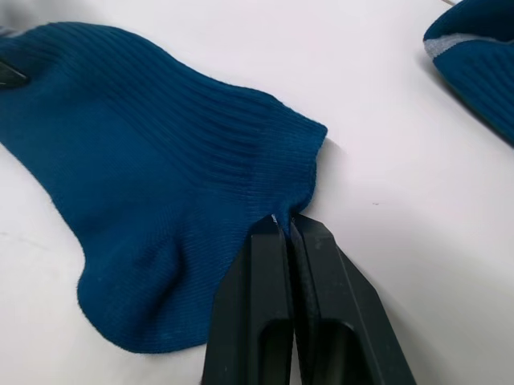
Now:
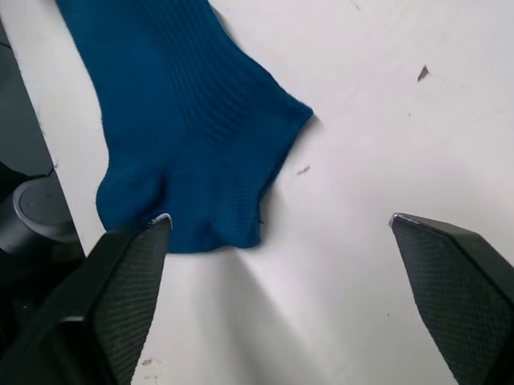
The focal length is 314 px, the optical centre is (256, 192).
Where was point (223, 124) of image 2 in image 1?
moved
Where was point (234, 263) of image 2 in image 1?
out of view
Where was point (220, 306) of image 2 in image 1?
out of view
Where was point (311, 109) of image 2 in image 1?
moved
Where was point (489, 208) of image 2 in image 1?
out of view
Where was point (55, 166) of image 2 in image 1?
out of view
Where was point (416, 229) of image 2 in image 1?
on the gripper
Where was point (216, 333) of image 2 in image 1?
out of view
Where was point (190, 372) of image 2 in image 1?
out of view
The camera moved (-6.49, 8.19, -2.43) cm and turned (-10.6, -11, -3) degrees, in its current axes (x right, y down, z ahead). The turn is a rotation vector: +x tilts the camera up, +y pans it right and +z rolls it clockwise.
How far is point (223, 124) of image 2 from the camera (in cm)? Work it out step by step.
Match in image 1: it moved, so can't triangulate
Depth by eye ~ 13.2 cm
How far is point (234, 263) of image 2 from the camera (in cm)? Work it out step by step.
Match in image 1: out of view, so can't triangulate
Depth by eye ~ 12.0 cm
